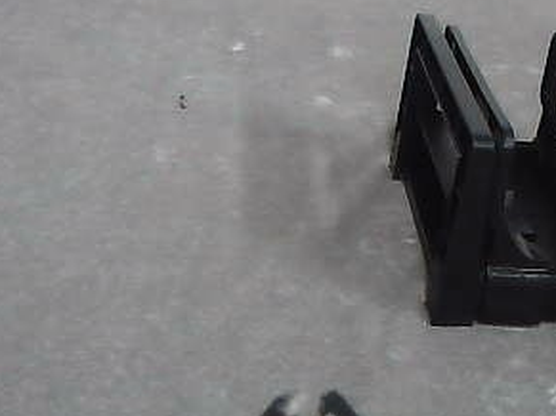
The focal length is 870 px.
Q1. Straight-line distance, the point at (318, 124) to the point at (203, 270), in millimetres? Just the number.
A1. 142

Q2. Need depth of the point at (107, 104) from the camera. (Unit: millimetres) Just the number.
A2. 457

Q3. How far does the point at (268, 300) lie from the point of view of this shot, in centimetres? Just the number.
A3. 33.0

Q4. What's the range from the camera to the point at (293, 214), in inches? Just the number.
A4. 15.1

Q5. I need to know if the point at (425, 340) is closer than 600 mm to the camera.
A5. Yes.

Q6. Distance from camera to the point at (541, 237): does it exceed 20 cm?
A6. Yes.

